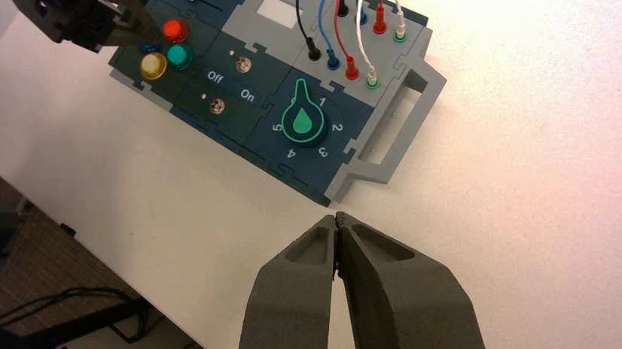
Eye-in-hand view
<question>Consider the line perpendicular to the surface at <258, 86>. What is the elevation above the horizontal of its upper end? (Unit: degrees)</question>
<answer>90</answer>
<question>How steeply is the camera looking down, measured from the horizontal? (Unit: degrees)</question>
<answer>76</answer>
